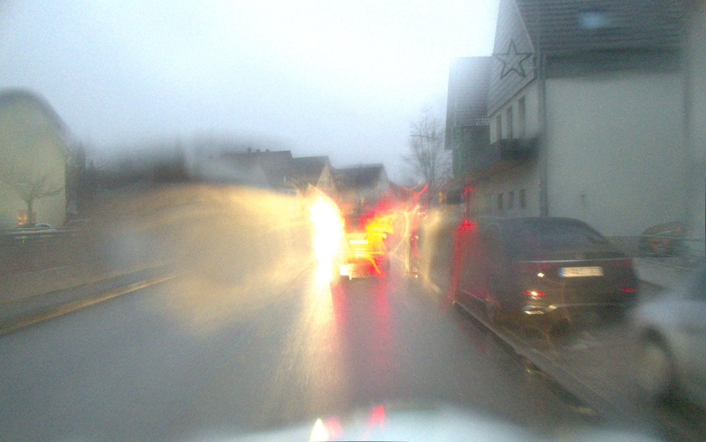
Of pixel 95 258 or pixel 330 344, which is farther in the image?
pixel 95 258

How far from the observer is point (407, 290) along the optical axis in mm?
12622

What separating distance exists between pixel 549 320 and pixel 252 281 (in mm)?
8481

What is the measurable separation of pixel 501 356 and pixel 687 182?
886 centimetres

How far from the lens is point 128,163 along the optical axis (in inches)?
1600

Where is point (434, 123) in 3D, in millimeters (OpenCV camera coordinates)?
(3193, -3759, 25009)

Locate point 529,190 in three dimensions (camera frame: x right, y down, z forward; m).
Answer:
(5.80, -0.87, 20.17)

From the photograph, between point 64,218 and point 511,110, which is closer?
point 511,110

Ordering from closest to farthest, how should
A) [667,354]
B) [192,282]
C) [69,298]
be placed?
[667,354]
[69,298]
[192,282]

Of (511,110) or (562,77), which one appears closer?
(562,77)

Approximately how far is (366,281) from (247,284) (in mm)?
3791

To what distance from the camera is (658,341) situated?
4.55m

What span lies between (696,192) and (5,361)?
43.8 ft

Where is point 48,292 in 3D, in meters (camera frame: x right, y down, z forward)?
(-5.30, 1.22, 10.15)

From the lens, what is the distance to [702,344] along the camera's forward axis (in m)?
4.05

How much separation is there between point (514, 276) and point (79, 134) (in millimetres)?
54367

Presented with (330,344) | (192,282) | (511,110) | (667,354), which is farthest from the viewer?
(511,110)

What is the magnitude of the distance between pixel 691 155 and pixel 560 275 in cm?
776

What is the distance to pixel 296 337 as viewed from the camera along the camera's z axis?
25.2 ft

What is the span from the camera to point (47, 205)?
4368 centimetres

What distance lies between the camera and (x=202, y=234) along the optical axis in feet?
70.7

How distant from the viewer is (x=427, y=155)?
24424 mm

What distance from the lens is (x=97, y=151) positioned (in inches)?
2179
